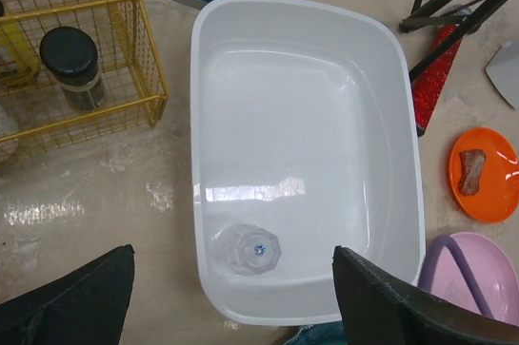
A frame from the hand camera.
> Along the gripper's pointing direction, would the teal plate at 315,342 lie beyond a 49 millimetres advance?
Yes.
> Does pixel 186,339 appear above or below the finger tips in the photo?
Below.
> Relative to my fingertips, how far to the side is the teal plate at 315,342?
Right by 3 inches.
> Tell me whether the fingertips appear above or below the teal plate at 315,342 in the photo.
Above.
